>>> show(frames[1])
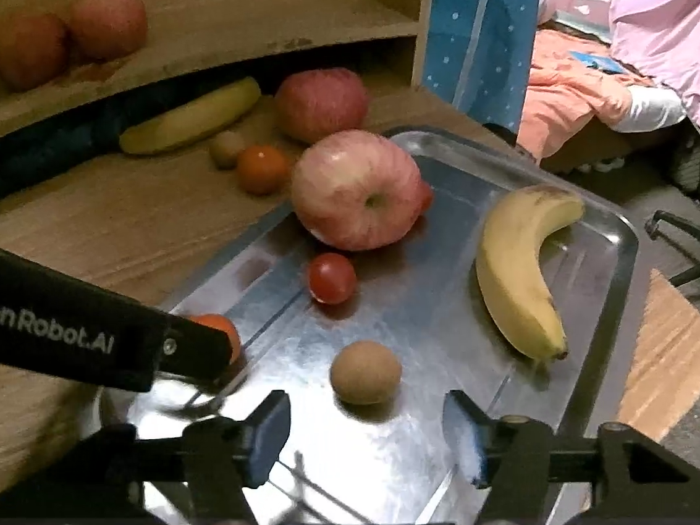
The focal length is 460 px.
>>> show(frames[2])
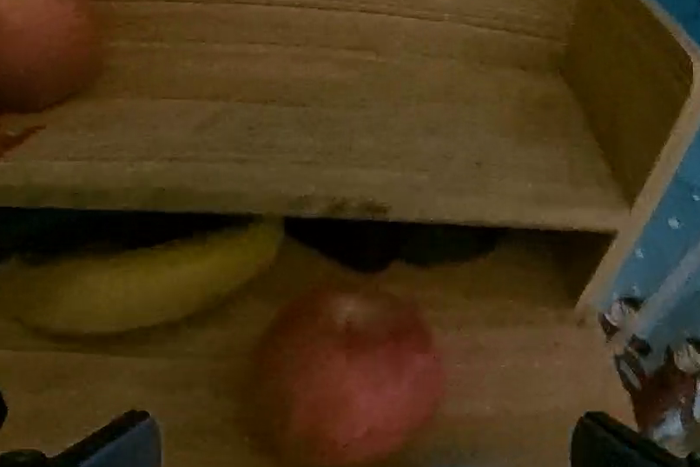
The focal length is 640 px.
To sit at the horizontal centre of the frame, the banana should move right.
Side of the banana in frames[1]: right.
